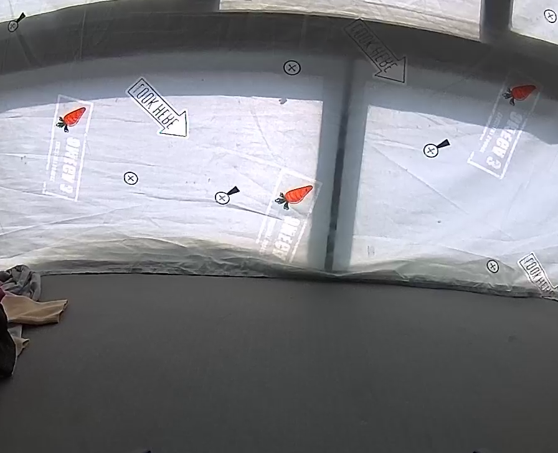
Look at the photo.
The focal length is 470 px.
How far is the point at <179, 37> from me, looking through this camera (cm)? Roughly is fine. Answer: 80 cm
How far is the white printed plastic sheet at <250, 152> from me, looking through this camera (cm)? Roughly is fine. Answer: 87 cm
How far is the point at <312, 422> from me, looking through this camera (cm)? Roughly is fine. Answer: 51 cm
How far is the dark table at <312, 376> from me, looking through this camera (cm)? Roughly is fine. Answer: 61 cm
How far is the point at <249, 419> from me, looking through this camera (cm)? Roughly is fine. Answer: 52 cm
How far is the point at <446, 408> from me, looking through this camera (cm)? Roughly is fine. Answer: 55 cm
